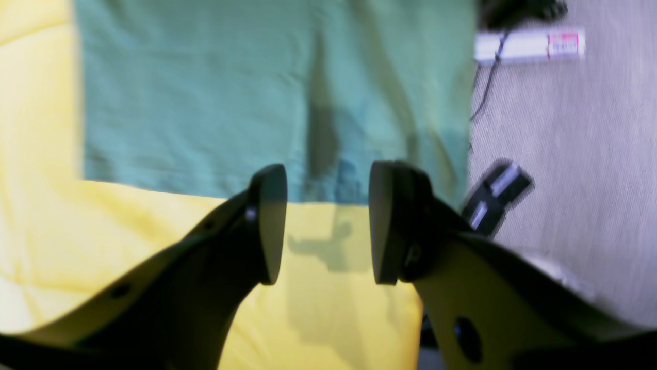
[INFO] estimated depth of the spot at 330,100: 20.0 cm.
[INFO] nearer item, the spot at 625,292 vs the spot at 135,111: The spot at 135,111.
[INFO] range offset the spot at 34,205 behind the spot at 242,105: 3.7 cm.
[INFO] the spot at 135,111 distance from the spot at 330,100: 14.9 cm.
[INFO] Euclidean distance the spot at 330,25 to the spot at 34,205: 29.1 cm.
